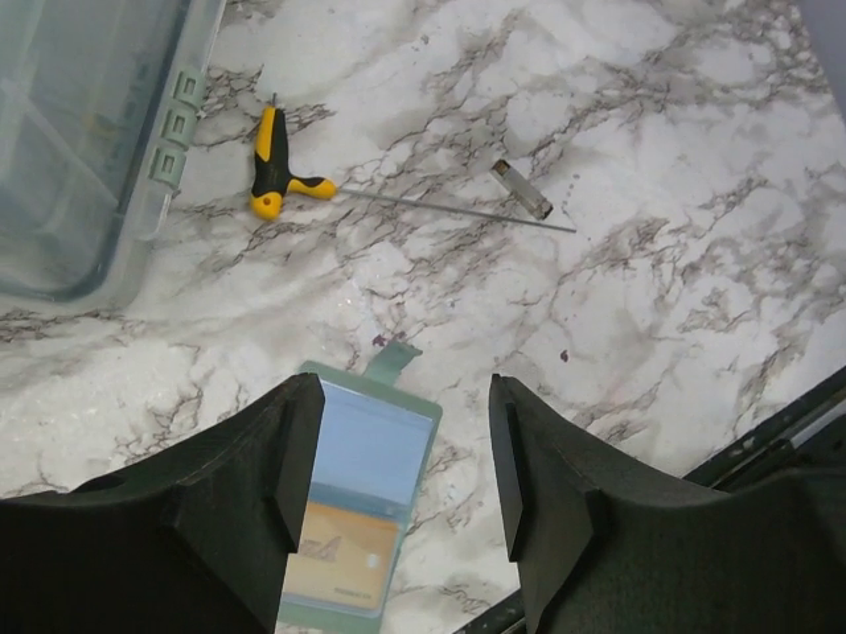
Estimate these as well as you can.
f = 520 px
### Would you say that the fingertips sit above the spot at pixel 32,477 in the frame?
yes

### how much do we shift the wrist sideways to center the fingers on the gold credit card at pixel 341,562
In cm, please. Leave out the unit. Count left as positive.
4.8

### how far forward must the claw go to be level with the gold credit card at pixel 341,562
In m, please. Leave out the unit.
0.014

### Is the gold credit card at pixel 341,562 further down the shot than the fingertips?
yes

